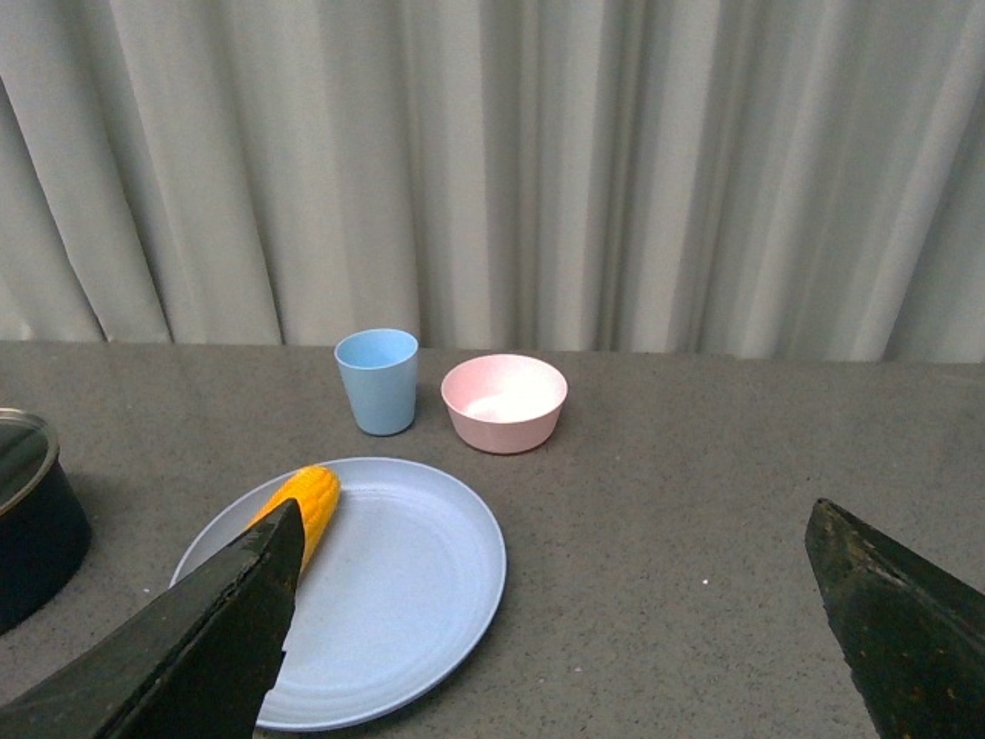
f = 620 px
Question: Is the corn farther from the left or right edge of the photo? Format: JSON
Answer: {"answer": "right"}

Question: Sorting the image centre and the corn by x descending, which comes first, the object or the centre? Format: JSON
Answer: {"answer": "the centre"}

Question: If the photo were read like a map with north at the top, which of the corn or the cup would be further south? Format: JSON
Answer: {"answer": "the corn"}

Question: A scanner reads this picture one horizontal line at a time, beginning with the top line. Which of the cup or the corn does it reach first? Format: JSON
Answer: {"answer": "the cup"}

